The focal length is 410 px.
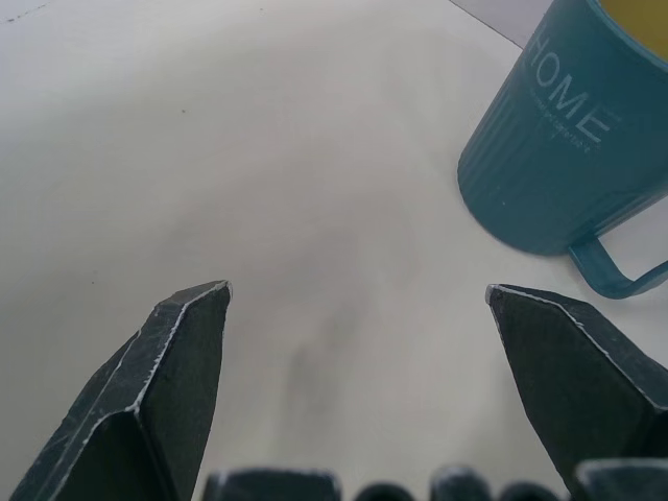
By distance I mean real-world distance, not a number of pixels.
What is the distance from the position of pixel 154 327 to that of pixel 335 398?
0.291 ft

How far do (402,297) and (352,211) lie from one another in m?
0.044

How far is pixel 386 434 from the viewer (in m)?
0.139

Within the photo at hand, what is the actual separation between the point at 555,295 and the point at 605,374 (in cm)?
2.0

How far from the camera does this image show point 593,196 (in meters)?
0.148

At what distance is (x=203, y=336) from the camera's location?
81 mm

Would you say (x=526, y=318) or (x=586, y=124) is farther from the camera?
(x=586, y=124)

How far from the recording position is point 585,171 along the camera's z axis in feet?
0.463

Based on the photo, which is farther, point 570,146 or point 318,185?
point 318,185

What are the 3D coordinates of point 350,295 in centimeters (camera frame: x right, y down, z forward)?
(0.8, 1.8, 16.2)

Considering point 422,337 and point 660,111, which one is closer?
point 660,111

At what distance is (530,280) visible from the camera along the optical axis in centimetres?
18.5

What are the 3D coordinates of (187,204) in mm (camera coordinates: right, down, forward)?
(-58, -19, 169)

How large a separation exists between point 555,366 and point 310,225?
11.4 centimetres

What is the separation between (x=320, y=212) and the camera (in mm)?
177

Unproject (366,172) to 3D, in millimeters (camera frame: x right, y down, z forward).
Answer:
(18, -36, 193)

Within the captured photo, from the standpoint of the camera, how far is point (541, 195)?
6.28 inches

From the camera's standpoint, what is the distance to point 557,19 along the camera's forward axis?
5.00 inches

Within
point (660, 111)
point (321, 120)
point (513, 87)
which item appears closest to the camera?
point (660, 111)

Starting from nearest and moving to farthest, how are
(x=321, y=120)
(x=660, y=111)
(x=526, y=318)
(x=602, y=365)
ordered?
(x=602, y=365) → (x=526, y=318) → (x=660, y=111) → (x=321, y=120)

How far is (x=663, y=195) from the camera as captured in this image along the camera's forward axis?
0.471ft

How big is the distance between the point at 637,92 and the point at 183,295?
131 mm

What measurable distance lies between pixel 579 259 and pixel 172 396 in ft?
0.590
